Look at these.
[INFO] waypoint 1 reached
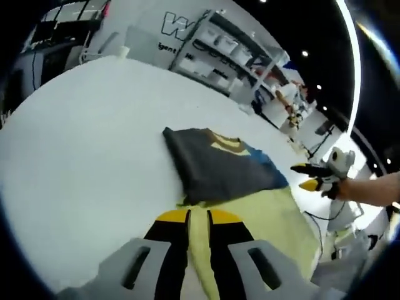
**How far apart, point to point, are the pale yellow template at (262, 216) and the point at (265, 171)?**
15.7 centimetres.

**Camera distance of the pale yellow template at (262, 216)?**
20.5 centimetres.

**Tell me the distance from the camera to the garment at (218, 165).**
24.7 centimetres.

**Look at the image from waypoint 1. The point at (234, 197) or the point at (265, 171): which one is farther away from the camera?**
The point at (265, 171).

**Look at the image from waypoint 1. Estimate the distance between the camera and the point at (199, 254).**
11.2 centimetres.

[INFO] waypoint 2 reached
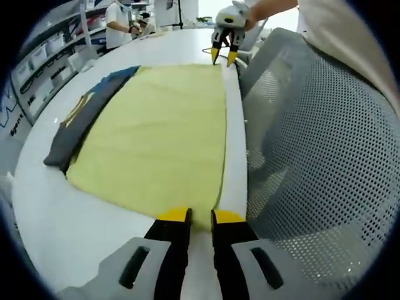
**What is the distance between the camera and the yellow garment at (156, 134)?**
17.6 centimetres.

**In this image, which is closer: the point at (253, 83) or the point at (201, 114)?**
The point at (201, 114).

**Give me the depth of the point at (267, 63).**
19.7 centimetres.

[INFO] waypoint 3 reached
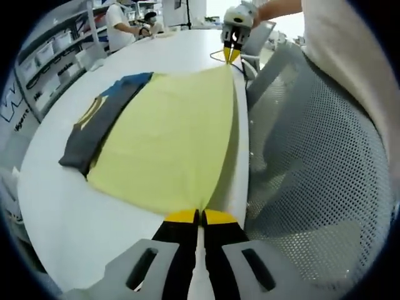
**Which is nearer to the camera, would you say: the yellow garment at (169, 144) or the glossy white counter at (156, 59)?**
The yellow garment.

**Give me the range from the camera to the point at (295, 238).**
8.5 centimetres.

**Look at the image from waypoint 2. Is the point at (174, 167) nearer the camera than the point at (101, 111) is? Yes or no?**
Yes.

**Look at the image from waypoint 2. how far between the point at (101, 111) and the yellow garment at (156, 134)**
16.8 centimetres.

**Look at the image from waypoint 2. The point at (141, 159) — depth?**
15.5 centimetres.

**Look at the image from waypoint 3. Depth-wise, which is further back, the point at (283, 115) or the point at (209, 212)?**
The point at (283, 115).

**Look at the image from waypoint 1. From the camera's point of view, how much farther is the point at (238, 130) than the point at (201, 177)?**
30.7 centimetres.

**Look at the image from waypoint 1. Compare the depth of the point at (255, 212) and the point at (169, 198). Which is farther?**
The point at (255, 212).

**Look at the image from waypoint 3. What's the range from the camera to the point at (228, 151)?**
21.1 centimetres.

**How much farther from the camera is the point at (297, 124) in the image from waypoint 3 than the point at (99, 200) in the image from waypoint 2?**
2.3 centimetres.

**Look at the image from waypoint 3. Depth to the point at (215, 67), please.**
38.1 centimetres.

